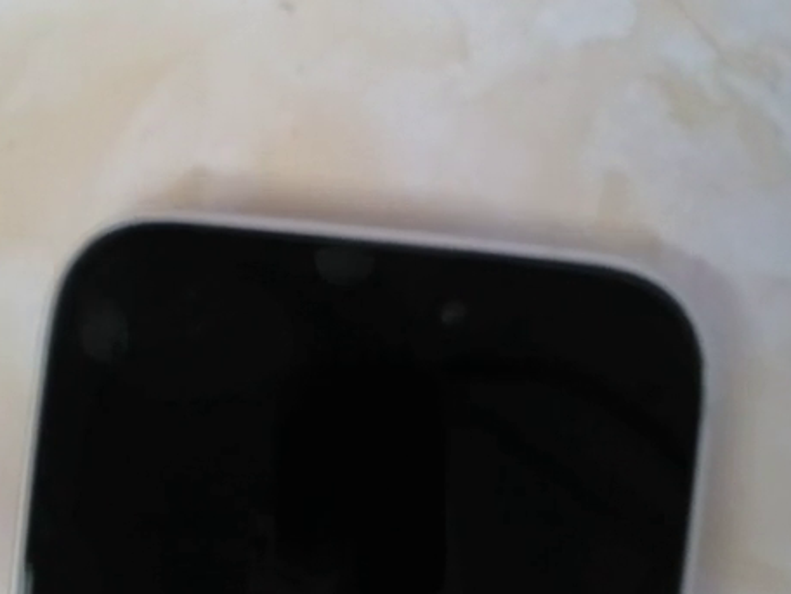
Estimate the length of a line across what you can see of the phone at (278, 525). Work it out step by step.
Real size ≈ 7.3 cm
Edges: (31, 512), (685, 548)
Apparent size = √((685 − 31)² + (548 − 512)²) = 655 px
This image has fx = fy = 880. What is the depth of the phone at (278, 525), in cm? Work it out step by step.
Distance = focal length × real size ÷ apparent size = 880 × 7.3 ÷ 655 = 9.8 cm
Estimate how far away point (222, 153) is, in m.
0.106
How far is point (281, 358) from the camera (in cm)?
9.2
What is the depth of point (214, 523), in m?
0.091
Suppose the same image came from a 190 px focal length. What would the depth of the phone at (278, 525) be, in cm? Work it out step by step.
Distance = focal length × real size ÷ apparent size = 190 × 7.3 ÷ 655 = 2.1 cm
